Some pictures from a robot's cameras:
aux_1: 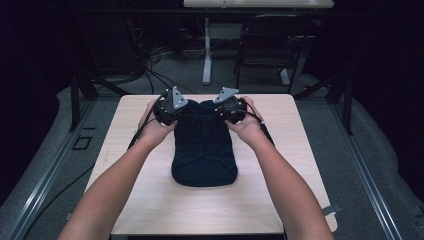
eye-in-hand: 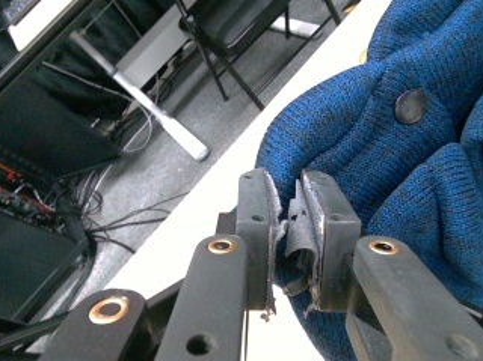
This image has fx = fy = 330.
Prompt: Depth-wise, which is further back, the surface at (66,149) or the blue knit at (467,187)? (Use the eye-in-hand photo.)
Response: The surface at (66,149)

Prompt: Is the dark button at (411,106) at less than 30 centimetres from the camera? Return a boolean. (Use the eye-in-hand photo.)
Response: True

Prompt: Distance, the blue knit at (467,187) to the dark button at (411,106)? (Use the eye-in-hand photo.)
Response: Approx. 3.2 centimetres

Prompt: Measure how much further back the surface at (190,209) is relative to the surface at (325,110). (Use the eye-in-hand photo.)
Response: Approx. 30.7 centimetres

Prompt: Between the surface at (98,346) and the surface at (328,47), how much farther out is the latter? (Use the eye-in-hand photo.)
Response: Approx. 36.9 centimetres

